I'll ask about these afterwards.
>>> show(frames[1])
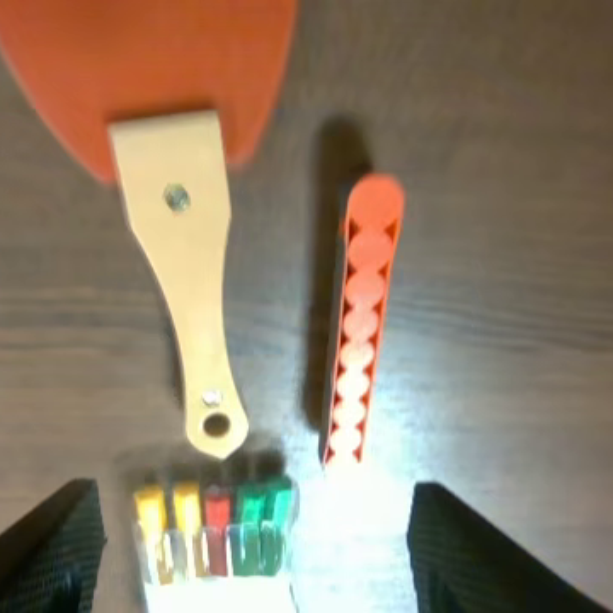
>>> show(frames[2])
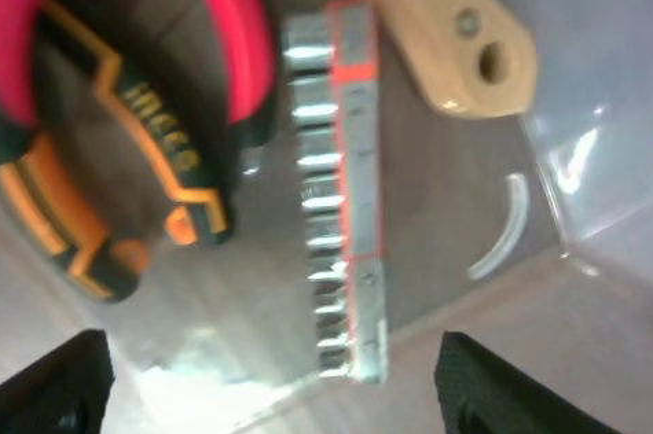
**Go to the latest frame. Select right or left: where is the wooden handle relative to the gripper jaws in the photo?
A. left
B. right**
B. right

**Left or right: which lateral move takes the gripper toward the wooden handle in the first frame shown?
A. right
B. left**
B. left

